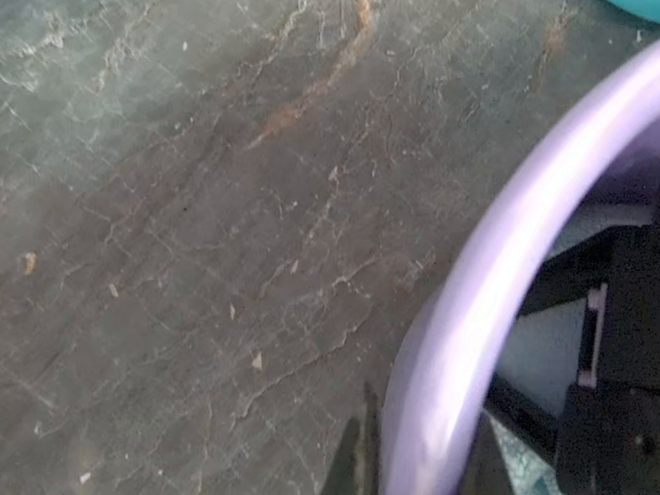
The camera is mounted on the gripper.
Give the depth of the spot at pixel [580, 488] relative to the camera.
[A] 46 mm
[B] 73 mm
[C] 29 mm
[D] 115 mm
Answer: [D]
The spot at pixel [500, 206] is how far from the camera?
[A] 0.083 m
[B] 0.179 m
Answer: [A]
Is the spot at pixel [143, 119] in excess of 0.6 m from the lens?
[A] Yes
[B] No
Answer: [B]
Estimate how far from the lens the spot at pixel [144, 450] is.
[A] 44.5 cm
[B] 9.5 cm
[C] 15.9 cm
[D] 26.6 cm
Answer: [D]
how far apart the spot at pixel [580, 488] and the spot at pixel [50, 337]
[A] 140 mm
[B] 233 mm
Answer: [B]
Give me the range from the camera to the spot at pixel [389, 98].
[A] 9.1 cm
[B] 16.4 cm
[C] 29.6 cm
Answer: [C]
